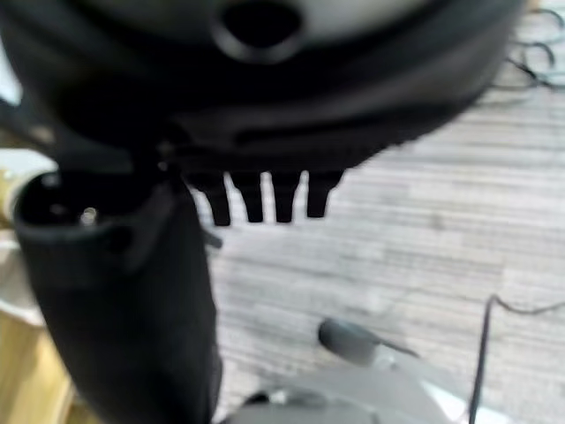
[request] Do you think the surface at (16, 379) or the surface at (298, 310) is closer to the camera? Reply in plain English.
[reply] Pretty sure it's the surface at (16, 379).
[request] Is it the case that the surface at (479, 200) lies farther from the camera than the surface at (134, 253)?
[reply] Yes.
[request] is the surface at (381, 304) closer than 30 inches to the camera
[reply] Yes.
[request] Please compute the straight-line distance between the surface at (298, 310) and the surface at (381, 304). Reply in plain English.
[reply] They're about 6.6 inches apart.
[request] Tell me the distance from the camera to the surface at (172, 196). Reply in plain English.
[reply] 2.8 inches or so.
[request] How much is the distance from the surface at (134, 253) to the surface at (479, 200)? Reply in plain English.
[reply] 24.6 inches or so.
